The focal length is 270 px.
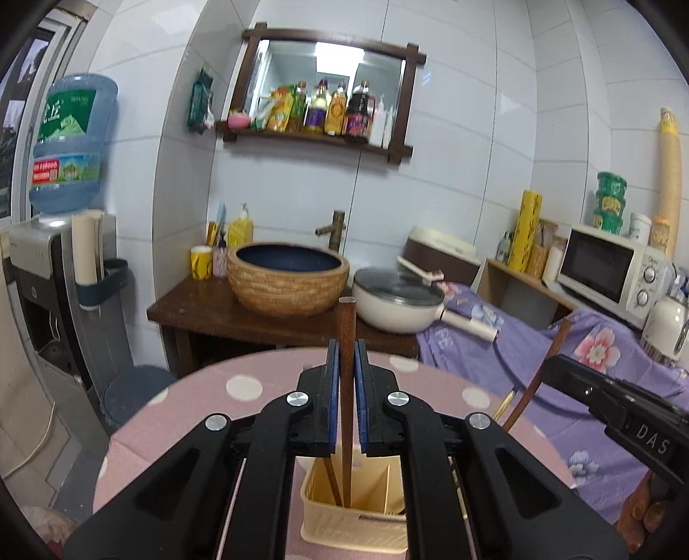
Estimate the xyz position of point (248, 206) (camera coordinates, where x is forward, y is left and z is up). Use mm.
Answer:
(996, 386, 289)

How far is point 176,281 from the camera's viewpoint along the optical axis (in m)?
0.790

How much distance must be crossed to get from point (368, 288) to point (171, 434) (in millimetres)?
586

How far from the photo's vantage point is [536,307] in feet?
3.190

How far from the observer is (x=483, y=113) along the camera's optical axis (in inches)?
36.91

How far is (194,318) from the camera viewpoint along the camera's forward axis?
0.631 metres

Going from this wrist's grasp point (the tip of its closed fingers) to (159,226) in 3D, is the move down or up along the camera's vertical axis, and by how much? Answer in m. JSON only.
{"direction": "up", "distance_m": 0.188}

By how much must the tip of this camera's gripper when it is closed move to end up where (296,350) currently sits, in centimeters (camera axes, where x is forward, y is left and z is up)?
(46.9, 11.1, -13.6)

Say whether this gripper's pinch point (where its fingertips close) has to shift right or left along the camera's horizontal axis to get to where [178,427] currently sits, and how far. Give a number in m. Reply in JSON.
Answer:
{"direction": "left", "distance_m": 0.263}

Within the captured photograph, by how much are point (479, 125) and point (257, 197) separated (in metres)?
1.041

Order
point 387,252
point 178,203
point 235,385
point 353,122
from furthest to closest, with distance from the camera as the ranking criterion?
1. point 387,252
2. point 353,122
3. point 178,203
4. point 235,385

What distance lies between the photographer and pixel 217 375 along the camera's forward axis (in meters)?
0.458

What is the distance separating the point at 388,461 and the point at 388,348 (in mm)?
491

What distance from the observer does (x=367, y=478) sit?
216 millimetres

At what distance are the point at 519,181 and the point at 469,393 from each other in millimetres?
1099

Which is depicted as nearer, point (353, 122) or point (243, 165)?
point (353, 122)

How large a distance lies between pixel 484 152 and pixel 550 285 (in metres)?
0.659

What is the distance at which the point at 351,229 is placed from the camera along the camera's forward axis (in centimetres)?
107.0

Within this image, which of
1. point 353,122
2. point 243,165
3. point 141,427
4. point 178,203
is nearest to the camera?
point 141,427

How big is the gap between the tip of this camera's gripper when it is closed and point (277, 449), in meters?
0.076

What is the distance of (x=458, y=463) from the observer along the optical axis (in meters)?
0.061

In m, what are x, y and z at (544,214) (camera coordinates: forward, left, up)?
(0.973, -0.958, 0.305)

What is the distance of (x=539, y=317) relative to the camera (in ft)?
3.098

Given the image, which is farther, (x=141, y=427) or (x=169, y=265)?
(x=169, y=265)

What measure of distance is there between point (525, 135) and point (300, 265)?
1.282 meters

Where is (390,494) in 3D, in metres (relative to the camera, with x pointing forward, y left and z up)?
(0.219, -0.051, -0.240)

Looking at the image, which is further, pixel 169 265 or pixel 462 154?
pixel 462 154
